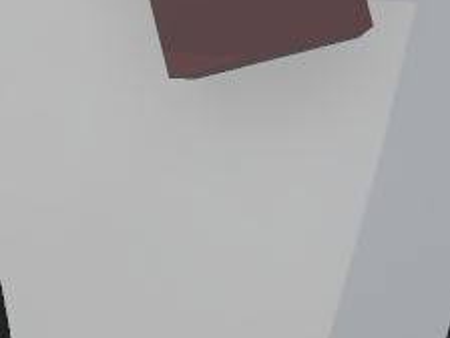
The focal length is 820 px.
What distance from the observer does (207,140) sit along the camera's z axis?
11.39 inches

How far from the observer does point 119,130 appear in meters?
0.292

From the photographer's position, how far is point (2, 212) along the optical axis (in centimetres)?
29.9

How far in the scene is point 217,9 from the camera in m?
0.226

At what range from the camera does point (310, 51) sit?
0.283 metres

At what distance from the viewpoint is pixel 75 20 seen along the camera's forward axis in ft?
0.949

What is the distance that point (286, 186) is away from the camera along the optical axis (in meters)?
0.289

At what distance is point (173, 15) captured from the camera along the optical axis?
8.96 inches

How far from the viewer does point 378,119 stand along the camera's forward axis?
0.929ft
